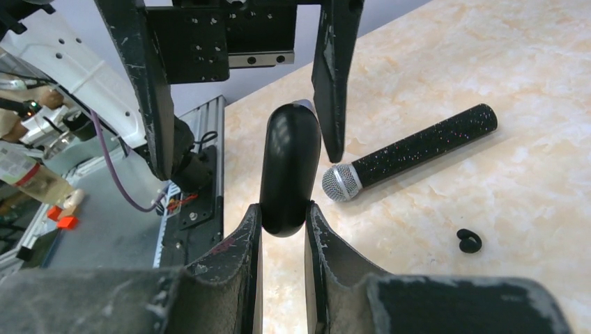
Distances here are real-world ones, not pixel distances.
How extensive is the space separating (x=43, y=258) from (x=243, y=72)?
613 millimetres

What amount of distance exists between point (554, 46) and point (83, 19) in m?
0.853

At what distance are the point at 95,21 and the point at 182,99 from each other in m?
0.240

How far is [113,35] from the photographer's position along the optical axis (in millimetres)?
139

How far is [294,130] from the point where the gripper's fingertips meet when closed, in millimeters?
44

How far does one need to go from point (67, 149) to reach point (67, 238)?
36.8 cm

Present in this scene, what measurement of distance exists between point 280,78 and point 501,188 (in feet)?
1.737

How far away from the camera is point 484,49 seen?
49.4 centimetres

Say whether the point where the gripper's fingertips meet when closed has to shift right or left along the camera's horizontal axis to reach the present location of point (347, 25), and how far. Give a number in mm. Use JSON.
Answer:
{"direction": "right", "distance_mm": 31}

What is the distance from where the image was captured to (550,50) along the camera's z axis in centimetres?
43.5

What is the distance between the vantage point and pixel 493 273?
0.957ft

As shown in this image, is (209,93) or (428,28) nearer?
(428,28)

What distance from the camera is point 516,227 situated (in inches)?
12.15

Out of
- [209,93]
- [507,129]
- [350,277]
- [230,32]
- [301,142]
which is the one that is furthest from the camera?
[209,93]

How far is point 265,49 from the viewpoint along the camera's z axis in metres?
0.205

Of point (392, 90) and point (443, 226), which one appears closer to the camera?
point (443, 226)

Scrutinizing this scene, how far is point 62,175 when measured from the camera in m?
0.936

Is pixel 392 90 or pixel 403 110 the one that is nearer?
pixel 403 110

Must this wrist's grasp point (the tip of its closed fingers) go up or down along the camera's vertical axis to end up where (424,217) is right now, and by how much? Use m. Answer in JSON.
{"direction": "down", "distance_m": 0.037}

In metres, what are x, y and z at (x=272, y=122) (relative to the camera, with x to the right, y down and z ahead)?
(-0.010, -0.020, 0.130)

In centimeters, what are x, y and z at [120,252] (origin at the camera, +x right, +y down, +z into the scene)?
(-32.2, 15.5, 55.0)

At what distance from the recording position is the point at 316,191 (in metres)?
0.456

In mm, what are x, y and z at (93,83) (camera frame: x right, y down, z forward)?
(-275, -117, 405)

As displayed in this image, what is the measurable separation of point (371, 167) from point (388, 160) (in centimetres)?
2.3

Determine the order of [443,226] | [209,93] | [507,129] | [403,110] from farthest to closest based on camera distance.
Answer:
[209,93] → [403,110] → [507,129] → [443,226]

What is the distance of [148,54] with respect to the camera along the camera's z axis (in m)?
0.147

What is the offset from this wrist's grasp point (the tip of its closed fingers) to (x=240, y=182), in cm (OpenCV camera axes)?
(-9.6, 0.4, 39.4)
